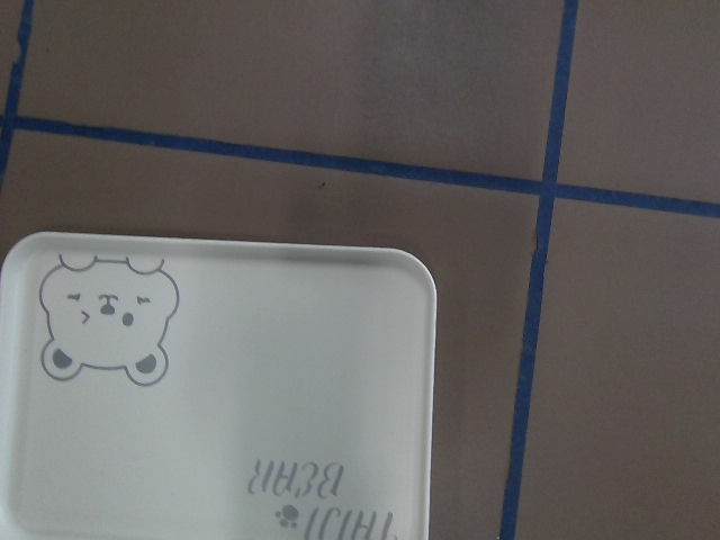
From the camera, how far is the surface at (26, 327)? Answer in a sentence.
Answer:
From the lens, the surface at (26, 327) is about 37.6 centimetres away.
How far is the surface at (503, 93) from where the picture was taken? Answer in a sentence.
Answer:
The picture puts the surface at (503, 93) at a depth of 37.5 centimetres.
What is the depth value of the surface at (685, 329)? Answer in a sentence.
Answer:
Along the camera's viewing axis, the surface at (685, 329) is 35.8 centimetres out.
Say how far the surface at (430, 21) is from the surface at (26, 327). Answer in a sentence.
Answer:
Measured in 3D, the distance from the surface at (430, 21) to the surface at (26, 327) is 36.9 centimetres.
